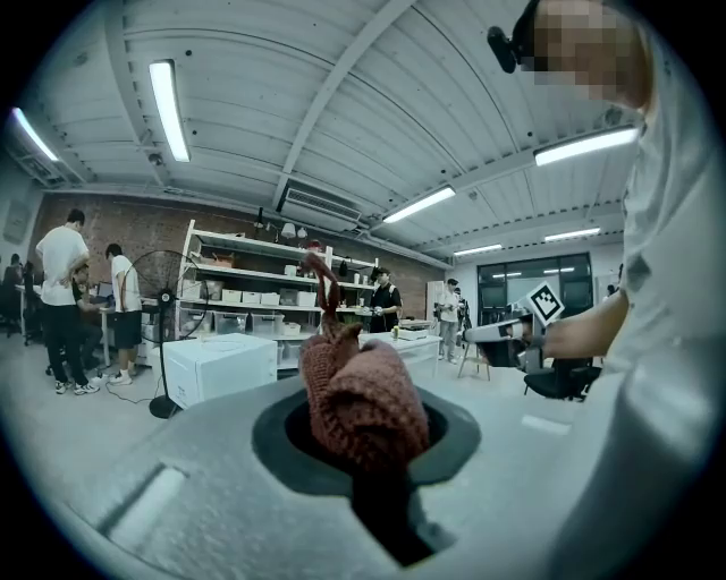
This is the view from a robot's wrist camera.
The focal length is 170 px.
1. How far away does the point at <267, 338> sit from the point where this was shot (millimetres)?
about 2032 millimetres
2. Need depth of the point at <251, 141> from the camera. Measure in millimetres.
about 1412 millimetres
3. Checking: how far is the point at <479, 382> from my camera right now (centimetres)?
about 206 centimetres
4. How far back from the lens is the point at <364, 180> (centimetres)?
about 228 centimetres
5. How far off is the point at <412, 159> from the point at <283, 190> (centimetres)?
about 185 centimetres
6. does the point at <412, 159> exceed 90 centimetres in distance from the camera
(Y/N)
Y
